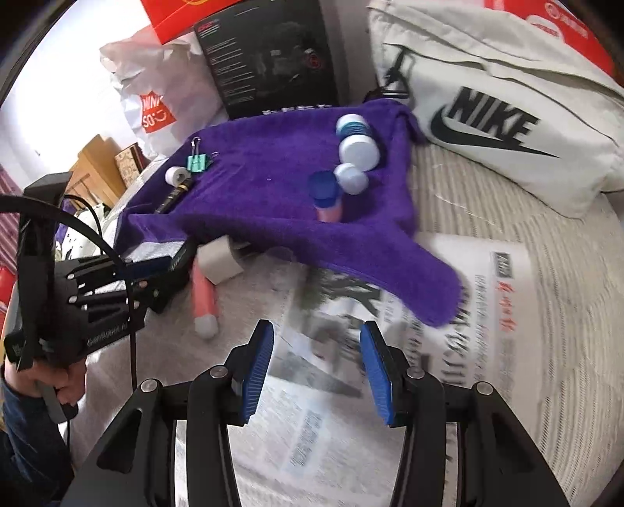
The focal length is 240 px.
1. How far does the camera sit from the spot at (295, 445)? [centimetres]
~10.8 cm
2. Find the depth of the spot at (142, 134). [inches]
~13.3 in
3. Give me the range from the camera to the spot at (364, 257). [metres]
~0.144 m
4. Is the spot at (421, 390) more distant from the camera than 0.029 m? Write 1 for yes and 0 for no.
1
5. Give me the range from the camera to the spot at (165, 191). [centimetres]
~28.6 cm
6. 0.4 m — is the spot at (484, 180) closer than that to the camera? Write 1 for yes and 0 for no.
1
